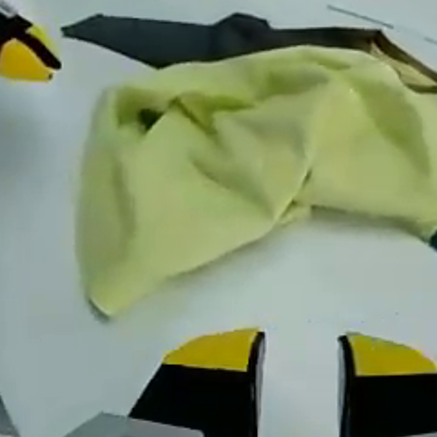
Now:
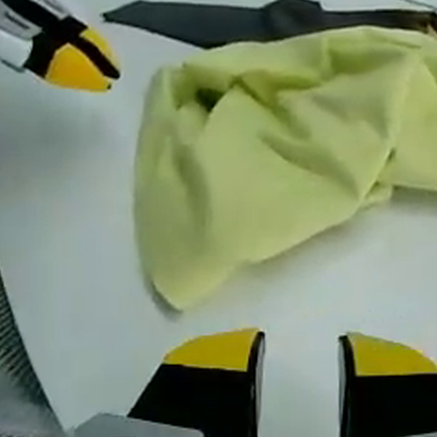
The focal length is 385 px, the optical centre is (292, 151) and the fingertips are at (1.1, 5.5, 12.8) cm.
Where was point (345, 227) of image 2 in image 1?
[262, 243]
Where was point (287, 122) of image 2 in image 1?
[217, 143]
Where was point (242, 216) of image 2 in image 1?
[166, 231]
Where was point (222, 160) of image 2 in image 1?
[152, 178]
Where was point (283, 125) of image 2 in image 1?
[213, 146]
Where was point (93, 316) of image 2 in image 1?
[38, 318]
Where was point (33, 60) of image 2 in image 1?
out of view
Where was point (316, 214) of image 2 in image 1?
[234, 231]
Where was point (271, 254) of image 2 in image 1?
[188, 268]
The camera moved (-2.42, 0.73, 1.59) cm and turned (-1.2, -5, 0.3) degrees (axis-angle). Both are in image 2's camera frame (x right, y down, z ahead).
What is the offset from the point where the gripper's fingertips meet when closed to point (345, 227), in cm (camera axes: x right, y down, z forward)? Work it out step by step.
Same point in image 1: (262, 243)
Lens distortion: small
Without the rotation = (262, 243) rotated by (1.2, 5, -0.3) degrees = (296, 234)
Parallax in x = 296 - 345 = -49 px
Pixels from centre = 296 - 292 = 4 px
Depth = (focal length * move right - pixels from centre * move ahead) / parallax = (385 * (-2.42) - 4 * 1.59) / (-49) = (-931.7 - 6.36) / (-49) = -938.06 / (-49) = 19.1 cm
Right of the camera = (x - centre x) * depth / focal length = (345 - 292) * 19.1 / 385 = 2.6 cm
Down from the camera = (y - centre y) * depth / focal length = (227 - 151) * 19.1 / 385 = 3.8 cm
From the fingertips = (right, down, depth) - fingertips = (2.6, 3.8, 19.1) - (1.1, 5.5, 12.8) = (1.5, -1.7, 6.3) cm
Is that point where the fingertips would close? no
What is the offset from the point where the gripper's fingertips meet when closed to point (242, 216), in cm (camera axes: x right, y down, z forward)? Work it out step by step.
Same point in image 1: (166, 231)
Lens distortion: too large to triangulate
Depth ~ 16.4 cm
Right of the camera = (x - centre x) * depth / focal length = (242 - 292) * 16.4 / 385 = -2.1 cm
Down from the camera = (y - centre y) * depth / focal length = (216 - 151) * 16.4 / 385 = 2.8 cm
From the fingertips = (right, down, depth) - fingertips = (-2.1, 2.8, 16.4) - (1.1, 5.5, 12.8) = (-3.2, -2.7, 3.6) cm
Is that point where the fingertips would close? no
